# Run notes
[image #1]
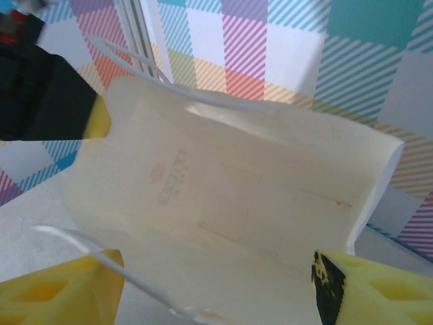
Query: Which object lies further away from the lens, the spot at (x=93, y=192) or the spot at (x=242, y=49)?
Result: The spot at (x=242, y=49)
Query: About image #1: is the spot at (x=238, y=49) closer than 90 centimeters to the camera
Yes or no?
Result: Yes
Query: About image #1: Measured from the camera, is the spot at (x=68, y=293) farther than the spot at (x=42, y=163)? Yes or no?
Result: No
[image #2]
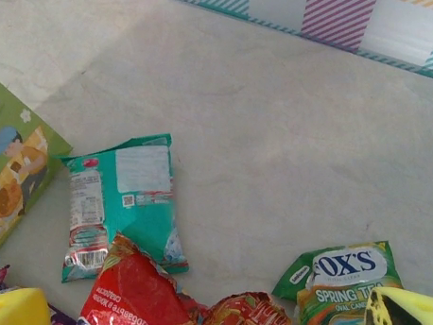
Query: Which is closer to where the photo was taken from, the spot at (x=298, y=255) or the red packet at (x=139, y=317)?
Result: The red packet at (x=139, y=317)
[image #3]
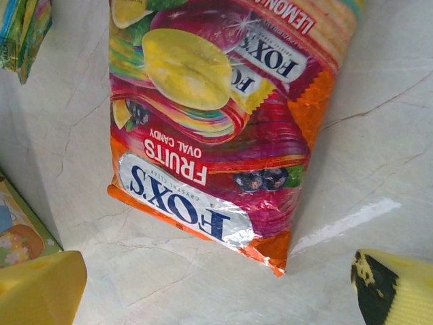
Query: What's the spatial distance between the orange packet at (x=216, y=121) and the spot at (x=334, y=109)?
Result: 5.5 centimeters
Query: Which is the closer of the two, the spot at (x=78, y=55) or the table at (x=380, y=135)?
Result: The table at (x=380, y=135)
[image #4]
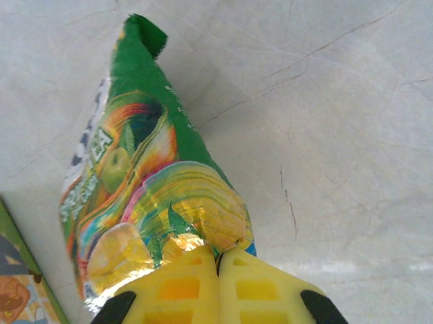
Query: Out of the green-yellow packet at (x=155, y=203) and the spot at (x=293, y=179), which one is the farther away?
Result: The spot at (x=293, y=179)
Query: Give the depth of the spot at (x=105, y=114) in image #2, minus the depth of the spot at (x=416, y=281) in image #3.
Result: 42.7 centimeters
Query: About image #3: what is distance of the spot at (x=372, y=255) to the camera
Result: 8.3 centimeters
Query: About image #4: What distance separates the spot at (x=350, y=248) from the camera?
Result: 14.7 centimeters
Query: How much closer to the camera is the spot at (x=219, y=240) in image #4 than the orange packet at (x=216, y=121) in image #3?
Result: 3.7 centimeters
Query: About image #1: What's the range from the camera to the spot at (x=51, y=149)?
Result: 59.5 centimeters
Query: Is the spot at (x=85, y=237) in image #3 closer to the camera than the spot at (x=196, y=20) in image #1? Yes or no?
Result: Yes
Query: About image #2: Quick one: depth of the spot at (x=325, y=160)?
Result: 44.5 centimeters
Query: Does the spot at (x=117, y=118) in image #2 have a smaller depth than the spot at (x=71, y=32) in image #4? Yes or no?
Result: No
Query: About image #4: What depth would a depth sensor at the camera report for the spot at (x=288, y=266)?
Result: 16.4 centimeters
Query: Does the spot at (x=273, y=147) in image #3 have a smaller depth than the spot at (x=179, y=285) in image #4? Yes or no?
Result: No
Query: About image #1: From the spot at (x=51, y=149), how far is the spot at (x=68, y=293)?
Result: 62.8 centimeters
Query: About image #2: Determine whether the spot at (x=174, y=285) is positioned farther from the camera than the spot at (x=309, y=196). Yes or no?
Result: No
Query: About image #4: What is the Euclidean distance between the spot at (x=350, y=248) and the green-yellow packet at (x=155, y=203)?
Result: 11.8 centimeters
